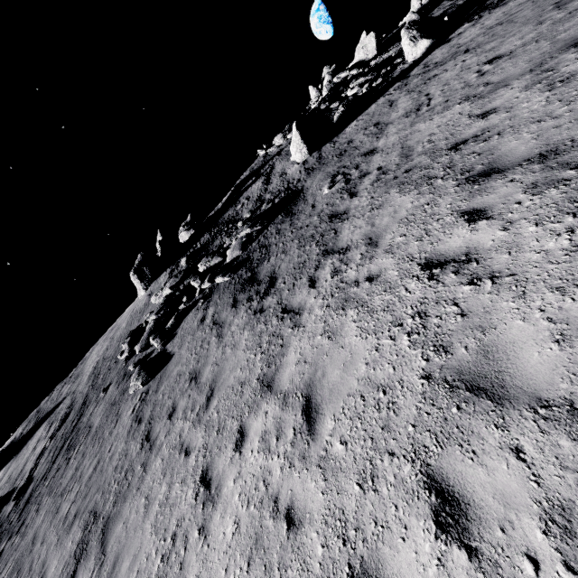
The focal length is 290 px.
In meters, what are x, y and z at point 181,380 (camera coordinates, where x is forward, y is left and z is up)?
(9.77, 3.62, -3.10)

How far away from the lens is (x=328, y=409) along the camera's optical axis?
14.3ft

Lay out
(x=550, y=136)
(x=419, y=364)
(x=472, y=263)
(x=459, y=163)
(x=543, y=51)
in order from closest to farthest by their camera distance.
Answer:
1. (x=419, y=364)
2. (x=472, y=263)
3. (x=550, y=136)
4. (x=459, y=163)
5. (x=543, y=51)

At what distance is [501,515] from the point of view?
220cm

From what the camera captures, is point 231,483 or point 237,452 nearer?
point 231,483

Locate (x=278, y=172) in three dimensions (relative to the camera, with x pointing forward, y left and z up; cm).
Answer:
(1936, 70, 783)

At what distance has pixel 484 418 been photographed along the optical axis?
8.91 ft

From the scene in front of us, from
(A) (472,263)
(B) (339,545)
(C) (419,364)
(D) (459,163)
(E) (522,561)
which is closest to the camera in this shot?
(E) (522,561)

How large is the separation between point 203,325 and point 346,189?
768cm

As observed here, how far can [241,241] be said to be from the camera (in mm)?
14617

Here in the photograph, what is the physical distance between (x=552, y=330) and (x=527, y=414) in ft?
2.88

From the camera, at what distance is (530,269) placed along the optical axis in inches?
132

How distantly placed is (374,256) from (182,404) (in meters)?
6.98

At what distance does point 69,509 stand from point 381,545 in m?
11.3

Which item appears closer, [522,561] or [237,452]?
[522,561]

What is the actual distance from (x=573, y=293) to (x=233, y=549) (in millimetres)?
5229

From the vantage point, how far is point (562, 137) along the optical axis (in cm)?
444

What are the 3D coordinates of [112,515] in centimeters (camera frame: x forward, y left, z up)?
(743, 454, -581)

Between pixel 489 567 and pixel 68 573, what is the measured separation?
388 inches

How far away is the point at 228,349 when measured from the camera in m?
8.91

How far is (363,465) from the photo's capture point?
3326 millimetres

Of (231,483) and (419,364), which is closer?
(419,364)

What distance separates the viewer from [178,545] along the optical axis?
503cm
